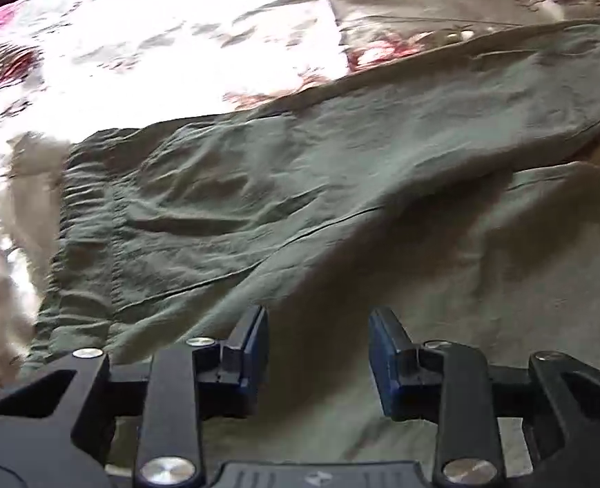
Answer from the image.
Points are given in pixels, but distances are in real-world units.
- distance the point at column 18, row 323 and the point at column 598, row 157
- Around 44.6 centimetres.
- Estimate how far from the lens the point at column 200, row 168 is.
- Depth: 38.9 centimetres.
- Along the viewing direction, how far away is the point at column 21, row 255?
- Approximately 37.7 centimetres.
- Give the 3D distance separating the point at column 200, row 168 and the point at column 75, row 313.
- roughly 14.5 centimetres
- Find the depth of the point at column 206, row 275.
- Depth: 32.5 centimetres.
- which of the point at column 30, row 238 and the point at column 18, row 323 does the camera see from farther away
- The point at column 30, row 238 is the farther one.
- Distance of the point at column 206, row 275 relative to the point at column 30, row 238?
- Around 17.8 centimetres.
